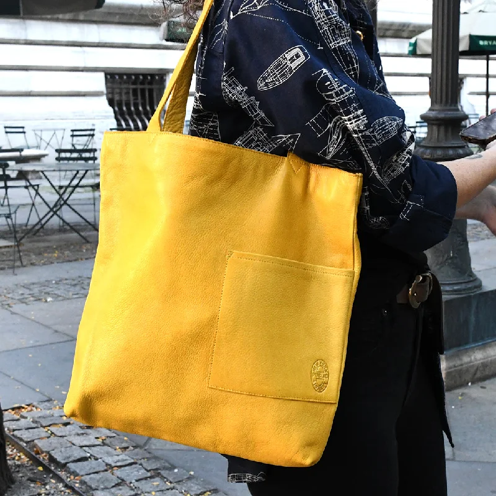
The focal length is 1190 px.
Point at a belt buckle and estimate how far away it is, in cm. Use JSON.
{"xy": [415, 286], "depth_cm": 184.3}
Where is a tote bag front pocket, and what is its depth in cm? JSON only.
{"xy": [274, 326], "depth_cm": 171.3}
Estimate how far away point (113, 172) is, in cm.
179.4
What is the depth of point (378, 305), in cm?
180.2
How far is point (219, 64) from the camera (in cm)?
173.4
